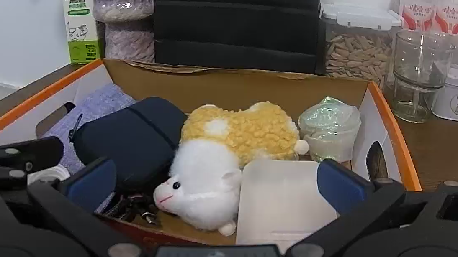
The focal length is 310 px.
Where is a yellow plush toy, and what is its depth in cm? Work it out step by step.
Position in the image: (262, 131)
Endpoints: (180, 138), (298, 132)
Size in pixels = sqrt((298 - 180)^2 + (138 - 132)^2) = 118 px
Actual size ≈ 10.1 cm
Distance from the camera = focal length * actual size / size in pixels = 310 * 10.1 / 118 = 26.5 cm
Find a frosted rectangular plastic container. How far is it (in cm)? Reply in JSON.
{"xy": [283, 206], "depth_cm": 18.6}
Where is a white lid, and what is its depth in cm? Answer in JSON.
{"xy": [350, 16], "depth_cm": 38.2}
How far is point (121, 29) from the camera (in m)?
0.52
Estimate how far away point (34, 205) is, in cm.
7.2
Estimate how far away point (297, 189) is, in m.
0.20
